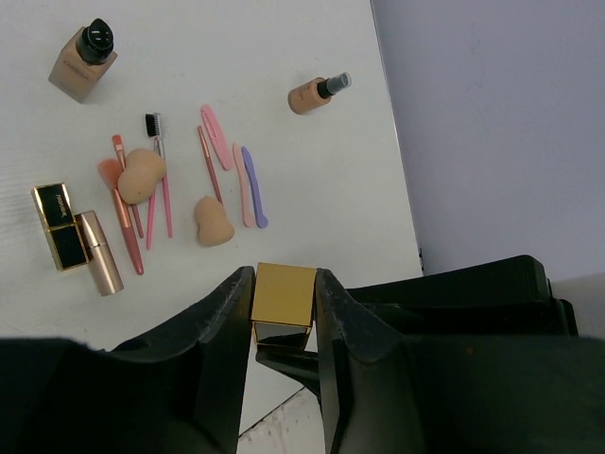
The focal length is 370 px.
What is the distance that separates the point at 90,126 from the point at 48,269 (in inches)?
5.40

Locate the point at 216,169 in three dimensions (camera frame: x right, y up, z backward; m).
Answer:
(-0.098, 0.074, -0.437)

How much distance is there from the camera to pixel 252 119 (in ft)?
1.558

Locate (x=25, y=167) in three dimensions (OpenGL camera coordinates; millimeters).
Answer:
(-234, 56, -313)

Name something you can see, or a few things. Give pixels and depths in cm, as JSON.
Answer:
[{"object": "smaller bottle", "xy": [314, 93], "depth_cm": 48.3}, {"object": "rose-gold tube", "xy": [99, 253], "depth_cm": 33.3}, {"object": "tan bottle", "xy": [83, 59], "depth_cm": 28.3}]

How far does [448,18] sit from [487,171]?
0.908 feet

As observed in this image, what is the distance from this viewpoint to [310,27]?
1.811ft

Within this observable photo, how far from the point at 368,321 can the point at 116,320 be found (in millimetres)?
336

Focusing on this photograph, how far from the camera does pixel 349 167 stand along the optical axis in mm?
600

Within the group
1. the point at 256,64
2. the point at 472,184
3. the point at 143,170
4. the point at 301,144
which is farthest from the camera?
the point at 472,184

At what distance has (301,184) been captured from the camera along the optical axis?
52.8 centimetres

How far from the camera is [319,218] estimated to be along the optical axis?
1.802 feet

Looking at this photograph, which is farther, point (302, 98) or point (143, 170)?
point (302, 98)

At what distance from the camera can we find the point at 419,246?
79.6 centimetres

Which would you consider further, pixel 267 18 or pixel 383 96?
pixel 383 96

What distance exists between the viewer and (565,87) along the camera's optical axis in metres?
0.552

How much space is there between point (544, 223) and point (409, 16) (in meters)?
0.445

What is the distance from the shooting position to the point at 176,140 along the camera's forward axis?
0.405 metres
